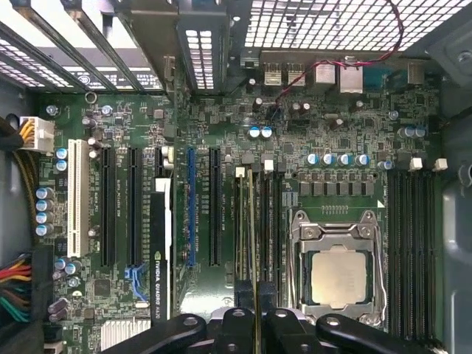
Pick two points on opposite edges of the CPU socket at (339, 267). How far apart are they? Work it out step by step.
Real size ~ 7.5 cm
Opposite edges: (289, 267), (382, 268)
Size in the image = sqrt((382 - 289)**2 + (268 - 267)**2) = 93 px
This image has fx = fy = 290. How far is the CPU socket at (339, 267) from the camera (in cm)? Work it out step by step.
Distance from the camera = focal length * real size / size in the image = 290 * 7.5 / 93 = 23.4 cm
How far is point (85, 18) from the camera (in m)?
0.127
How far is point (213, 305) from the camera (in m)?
0.227
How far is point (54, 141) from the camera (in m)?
0.223
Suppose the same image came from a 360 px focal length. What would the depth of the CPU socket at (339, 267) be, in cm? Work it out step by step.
Distance from the camera = focal length * real size / size in the image = 360 * 7.5 / 93 = 29.0 cm
